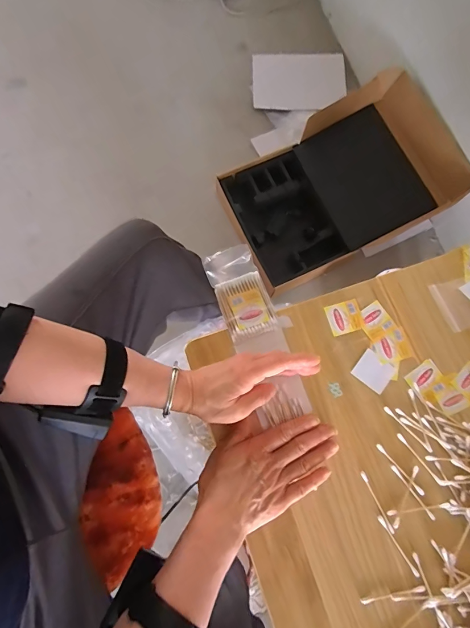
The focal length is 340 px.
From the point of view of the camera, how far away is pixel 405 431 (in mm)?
417

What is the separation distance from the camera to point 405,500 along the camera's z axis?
399 millimetres

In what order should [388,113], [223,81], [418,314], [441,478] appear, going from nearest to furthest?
[441,478] → [418,314] → [388,113] → [223,81]

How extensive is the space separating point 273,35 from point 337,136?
92.0cm

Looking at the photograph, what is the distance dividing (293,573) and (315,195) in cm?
100.1

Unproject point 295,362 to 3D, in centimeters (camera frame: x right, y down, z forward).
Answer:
(6.4, 5.1, 36.0)

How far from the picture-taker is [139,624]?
0.28 m

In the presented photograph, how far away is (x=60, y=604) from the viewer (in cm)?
36.3

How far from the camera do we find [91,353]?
315 millimetres

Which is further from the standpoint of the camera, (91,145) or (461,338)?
(91,145)

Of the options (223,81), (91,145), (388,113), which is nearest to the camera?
(388,113)

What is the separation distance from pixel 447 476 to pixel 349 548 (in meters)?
0.14

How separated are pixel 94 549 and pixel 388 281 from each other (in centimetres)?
52.0

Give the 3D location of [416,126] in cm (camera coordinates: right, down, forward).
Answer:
(53.2, -54.6, 101.6)

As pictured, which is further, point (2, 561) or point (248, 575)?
point (248, 575)

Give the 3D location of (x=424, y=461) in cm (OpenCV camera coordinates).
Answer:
(22.9, 17.9, 40.8)

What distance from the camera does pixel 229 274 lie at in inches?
17.93

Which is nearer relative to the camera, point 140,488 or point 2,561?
point 2,561

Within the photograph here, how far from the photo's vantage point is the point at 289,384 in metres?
0.43

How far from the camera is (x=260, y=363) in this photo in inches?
14.12

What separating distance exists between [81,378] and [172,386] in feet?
0.29

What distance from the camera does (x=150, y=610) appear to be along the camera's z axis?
28.7cm

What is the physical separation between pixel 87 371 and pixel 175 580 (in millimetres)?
202
